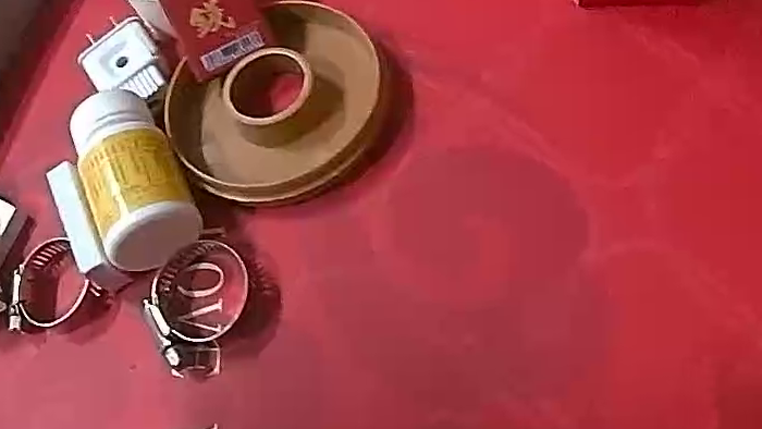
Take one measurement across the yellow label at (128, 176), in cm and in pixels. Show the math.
Real size ≈ 3.3 cm
Edges: (85, 194), (175, 158)
Apparent size = sqrt((175 - 85)^2 + (194 - 158)^2) = 97 px
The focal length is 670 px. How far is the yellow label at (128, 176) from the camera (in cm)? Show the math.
Depth = focal length * real size / apparent size = 670 * 3.3 / 97 = 22.8 cm
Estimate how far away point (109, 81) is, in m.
0.26
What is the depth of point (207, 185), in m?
0.24
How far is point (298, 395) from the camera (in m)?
0.21
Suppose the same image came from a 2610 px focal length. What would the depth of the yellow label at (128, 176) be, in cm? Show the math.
Depth = focal length * real size / apparent size = 2610 * 3.3 / 97 = 88.8 cm
